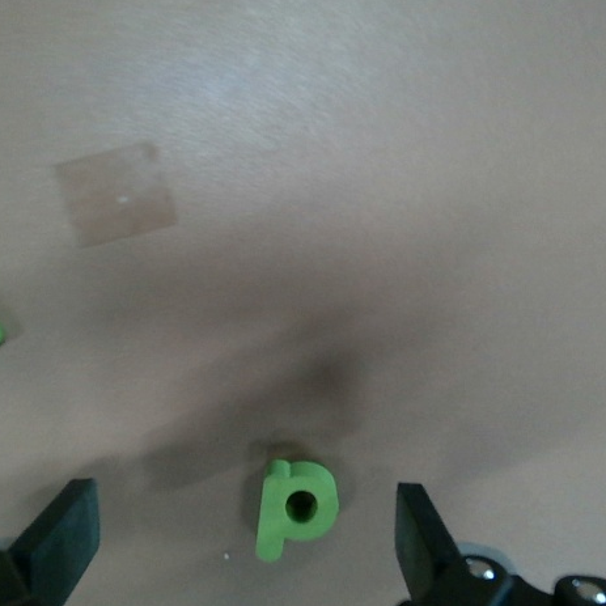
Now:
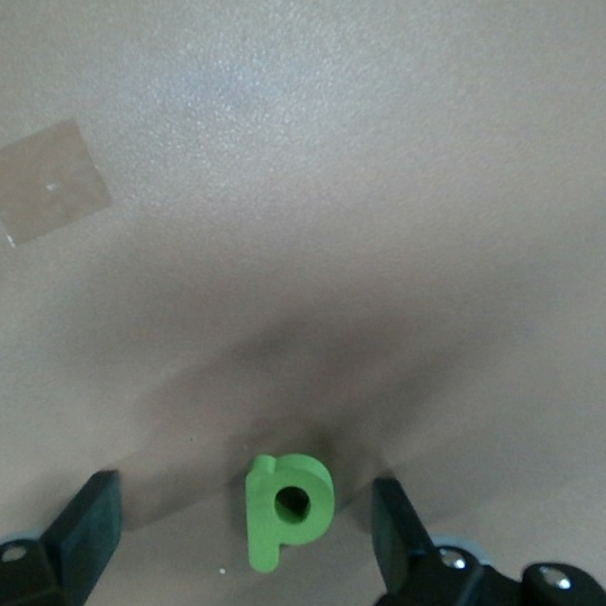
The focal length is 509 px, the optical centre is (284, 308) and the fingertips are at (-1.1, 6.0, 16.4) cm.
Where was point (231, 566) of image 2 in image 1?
[235, 552]
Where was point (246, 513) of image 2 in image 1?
[259, 511]
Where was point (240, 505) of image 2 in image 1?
[252, 501]
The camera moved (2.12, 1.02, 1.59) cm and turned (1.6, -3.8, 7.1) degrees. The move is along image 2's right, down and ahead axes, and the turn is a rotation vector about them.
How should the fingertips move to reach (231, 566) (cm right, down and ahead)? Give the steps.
Match in image 1: (235, 552)
Lens distortion: small
Corrected for the turn = (235, 552) rotated by (-1.6, 3.8, -7.1) degrees = (300, 571)
Disparity in x = 300 − 231 = 69 px
Pixels from centre = 300 − 284 = 16 px
Depth = (focal length × move right − pixels from centre × move ahead) / disparity = (509 × 2.12 − 16 × 1.59) / 69 = (1079.08 − 25.44) / 69 = 1053.64 / 69 = 15.3 cm
Right of the camera = (x − centre x) × depth / focal length = (231 − 284) × 15.3 / 509 = -1.6 cm
Down from the camera = (y − centre y) × depth / focal length = (566 − 308) × 15.3 / 509 = 7.8 cm
From the fingertips = (right, down, depth) − fingertips = (-1.6, 7.8, 15.3) − (-1.1, 6.0, 16.4) = (-0.5, 1.8, -1.1) cm
Would closing now pinch that exact spot? maybe
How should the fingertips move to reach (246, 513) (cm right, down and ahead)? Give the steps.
Match in image 1: (259, 511)
Lens distortion: small
Corrected for the turn = (259, 511) rotated by (-1.6, 3.8, -7.1) degrees = (319, 527)
Disparity in x = 319 − 246 = 73 px
Pixels from centre = 319 − 284 = 35 px
Depth = (focal length × move right − pixels from centre × move ahead) / disparity = (509 × 2.12 − 35 × 1.59) / 73 = (1079.08 − 55.65) / 73 = 1023.43 / 73 = 14.0 cm
Right of the camera = (x − centre x) × depth / focal length = (246 − 284) × 14.0 / 509 = -1.0 cm
Down from the camera = (y − centre y) × depth / focal length = (513 − 308) × 14.0 / 509 = 5.6 cm
From the fingertips = (right, down, depth) − fingertips = (-1.0, 5.6, 14.0) − (-1.1, 6.0, 16.4) = (0.1, -0.4, -2.4) cm
Would closing now pinch that exact spot? yes
